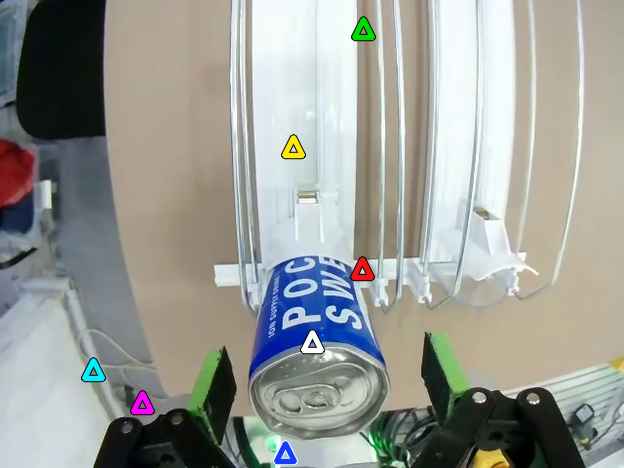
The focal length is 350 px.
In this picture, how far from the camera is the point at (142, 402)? 148.8 cm.
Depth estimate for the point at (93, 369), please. 138.2 cm.
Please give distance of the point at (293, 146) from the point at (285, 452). 43.2 cm.
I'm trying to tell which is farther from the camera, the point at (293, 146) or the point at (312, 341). The point at (293, 146).
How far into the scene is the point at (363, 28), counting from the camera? 19.4 cm.
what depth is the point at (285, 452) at 44.5 cm.
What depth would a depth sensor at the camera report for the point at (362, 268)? 25.1 cm.
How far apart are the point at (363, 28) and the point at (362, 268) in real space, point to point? 16.4 cm.
